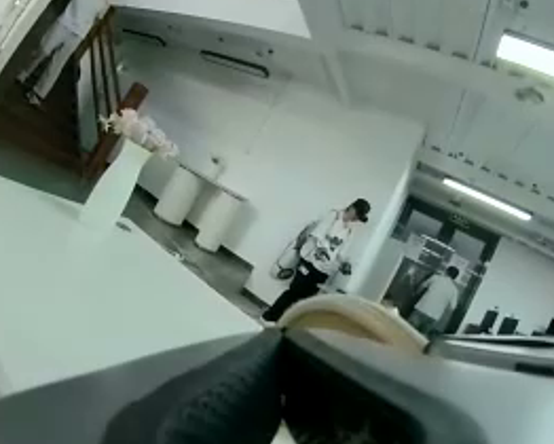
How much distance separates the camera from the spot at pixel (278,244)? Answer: 3.62 m.
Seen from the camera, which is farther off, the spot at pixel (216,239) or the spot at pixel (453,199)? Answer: The spot at pixel (453,199).
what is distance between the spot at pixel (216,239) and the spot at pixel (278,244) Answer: 0.69 m.
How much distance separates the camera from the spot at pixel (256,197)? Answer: 3.76 m.
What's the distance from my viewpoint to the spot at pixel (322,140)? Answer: 3.62 m.
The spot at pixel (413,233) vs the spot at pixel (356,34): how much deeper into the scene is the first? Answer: 2.24 m.
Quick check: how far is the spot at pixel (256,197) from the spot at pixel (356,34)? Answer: 2.11 m.
